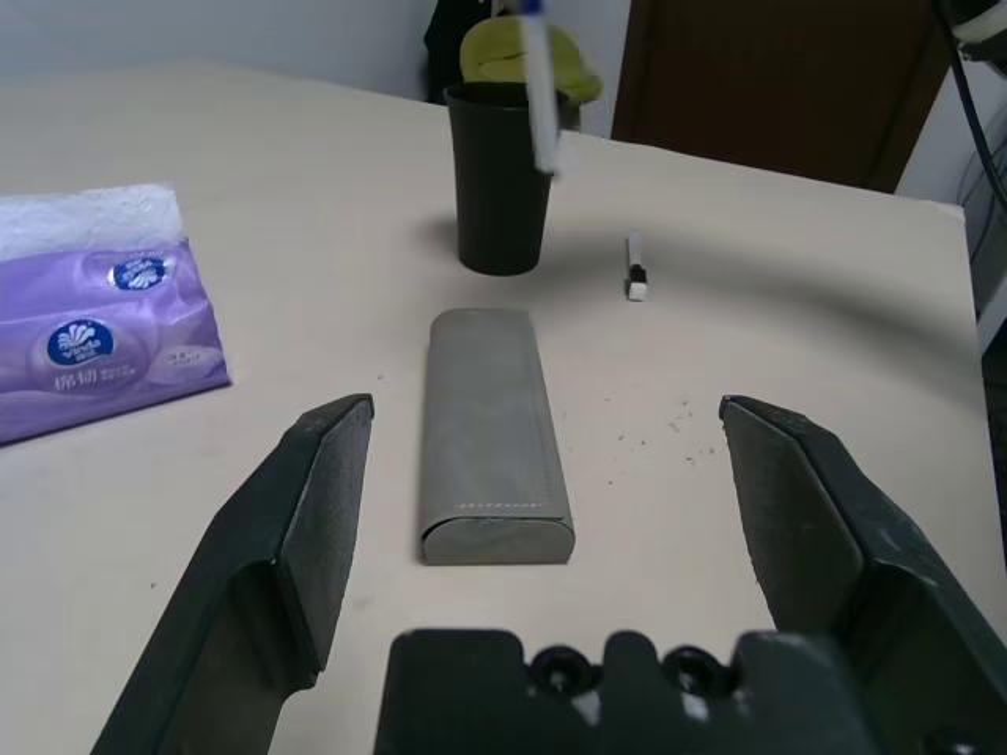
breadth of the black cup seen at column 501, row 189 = 59 mm
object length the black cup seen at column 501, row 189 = 131 mm
